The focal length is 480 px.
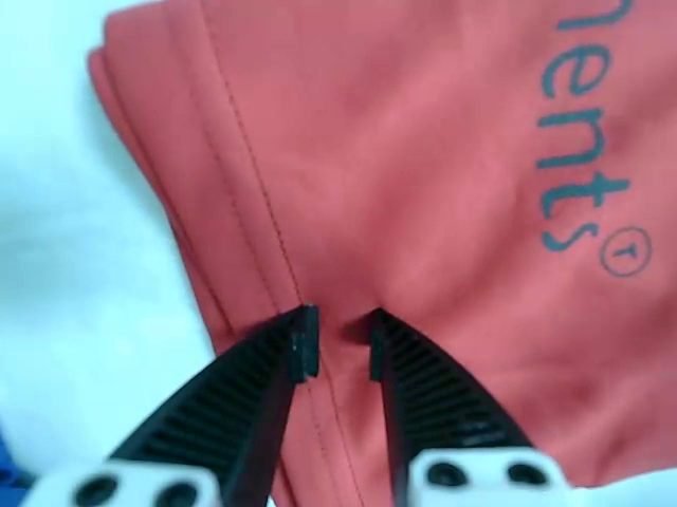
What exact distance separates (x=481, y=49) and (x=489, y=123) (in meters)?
0.017

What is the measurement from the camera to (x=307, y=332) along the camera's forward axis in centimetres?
12.4

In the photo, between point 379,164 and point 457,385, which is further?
point 379,164

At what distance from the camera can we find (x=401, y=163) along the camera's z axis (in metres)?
0.116

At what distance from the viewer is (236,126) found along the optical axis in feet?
0.353

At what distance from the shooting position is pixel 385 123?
111 millimetres

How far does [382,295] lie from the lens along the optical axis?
13.0 centimetres

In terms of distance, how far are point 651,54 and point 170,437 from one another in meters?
0.131

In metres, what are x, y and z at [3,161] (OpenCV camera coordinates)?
(-0.069, -0.019, 0.098)

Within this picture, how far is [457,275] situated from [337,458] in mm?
68

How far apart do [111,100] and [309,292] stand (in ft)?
0.210

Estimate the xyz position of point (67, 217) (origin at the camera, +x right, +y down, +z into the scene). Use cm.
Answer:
(-5.9, -0.8, 10.4)

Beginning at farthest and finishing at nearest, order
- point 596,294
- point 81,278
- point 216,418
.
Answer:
1. point 596,294
2. point 81,278
3. point 216,418

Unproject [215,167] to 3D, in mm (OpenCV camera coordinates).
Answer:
(-29, -20, 110)

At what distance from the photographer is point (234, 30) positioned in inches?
4.04

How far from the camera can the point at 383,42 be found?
0.347 feet

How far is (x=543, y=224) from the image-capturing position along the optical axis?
128mm

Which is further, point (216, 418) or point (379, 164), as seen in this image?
point (379, 164)

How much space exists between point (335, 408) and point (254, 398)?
0.054 m

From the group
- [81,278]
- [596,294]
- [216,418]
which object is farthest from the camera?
[596,294]

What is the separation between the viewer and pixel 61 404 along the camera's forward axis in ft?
0.420

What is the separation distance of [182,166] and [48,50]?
0.108ft
